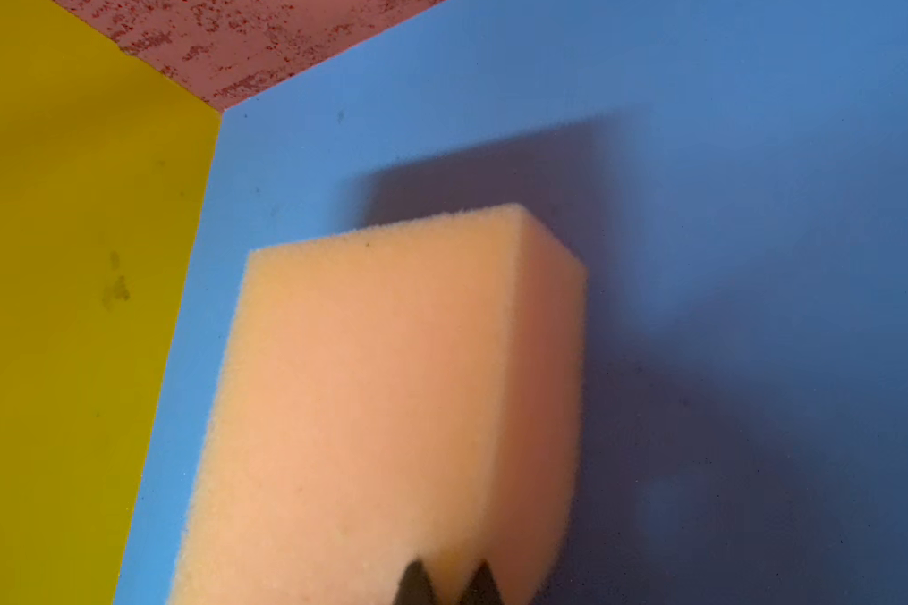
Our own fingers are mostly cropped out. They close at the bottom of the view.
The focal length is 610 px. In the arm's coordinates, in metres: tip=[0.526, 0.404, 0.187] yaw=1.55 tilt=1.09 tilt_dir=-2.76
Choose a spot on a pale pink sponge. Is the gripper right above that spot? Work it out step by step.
Pale pink sponge: at (392, 443)
Where the gripper would land: (505, 594)
Error right in the picture ≈ -0.002 m
Error up in the picture ≈ 0.021 m
Picture right, in the arm's axes = (cos(yaw), sin(yaw)) = (cos(1.55), sin(1.55)) = (0.021, 1.000)
Picture up, in the arm's axes = (-sin(yaw), cos(yaw)) = (-1.000, 0.021)
Move = error right * picture right + error up * picture up = -0.002 * (0.021, 1.000) + 0.021 * (-1.000, 0.021) = (-0.021, -0.002) m
Goal = tip + move = (0.526, 0.404) + (-0.021, -0.002) = (0.505, 0.402) m
Distance to move = sqrt((-0.021)^2 + (-0.002)^2) = 0.021 m
Lined up (within 0.02 m)? 0.021 >= 0.02, so no
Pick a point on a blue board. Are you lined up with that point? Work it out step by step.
Blue board: at (893, 105)
Where the gripper would land: (505, 594)
Error right in the picture ≈ 0.080 m
Error up in the picture ≈ 0.068 m
Picture right, in the arm's axes = (cos(yaw), sin(yaw)) = (cos(1.55), sin(1.55)) = (0.021, 1.000)
Picture up, in the arm's axes = (-sin(yaw), cos(yaw)) = (-1.000, 0.021)
Move = error right * picture right + error up * picture up = 0.080 * (0.021, 1.000) + 0.068 * (-1.000, 0.021) = (-0.066, 0.081) m
Goal = tip + move = (0.526, 0.404) + (-0.066, 0.081) = (0.460, 0.485) m
Distance to move = sqrt((-0.066)^2 + 0.081^2) = 0.104 m
Lined up (within 0.02 m)? 0.104 >= 0.02, so no
